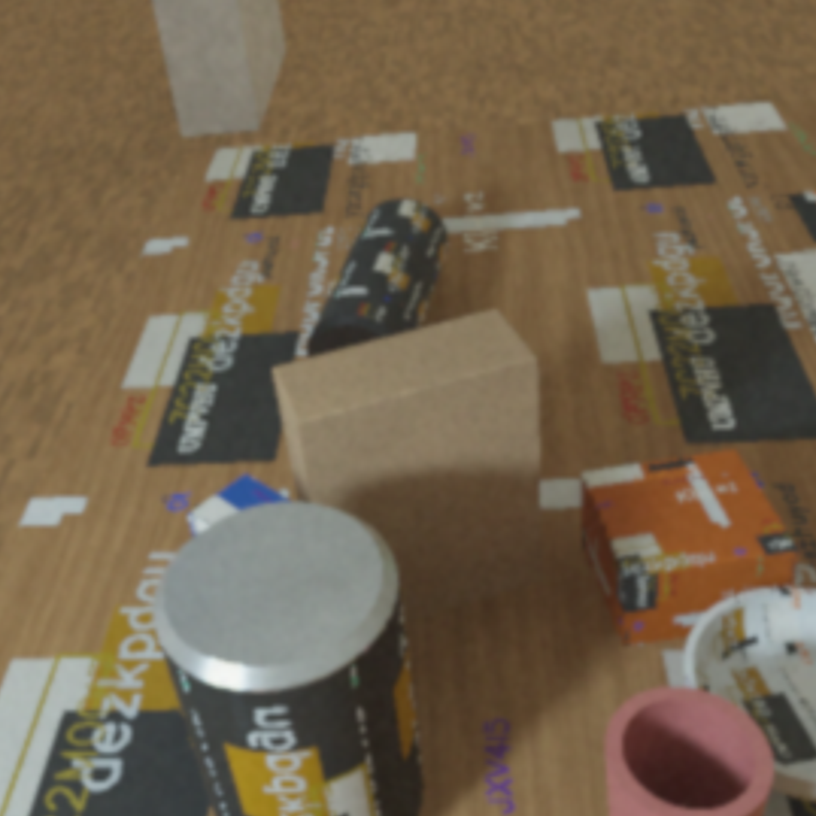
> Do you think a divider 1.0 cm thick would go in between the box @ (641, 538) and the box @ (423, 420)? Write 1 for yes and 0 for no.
1
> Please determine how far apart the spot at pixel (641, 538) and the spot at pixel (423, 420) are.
9.9 cm
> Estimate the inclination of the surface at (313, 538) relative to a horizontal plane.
0°
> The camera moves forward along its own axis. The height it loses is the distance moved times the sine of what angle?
38°
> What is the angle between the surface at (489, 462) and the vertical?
0°
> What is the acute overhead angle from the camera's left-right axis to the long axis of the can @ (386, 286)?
78°
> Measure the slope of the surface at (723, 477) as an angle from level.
0°
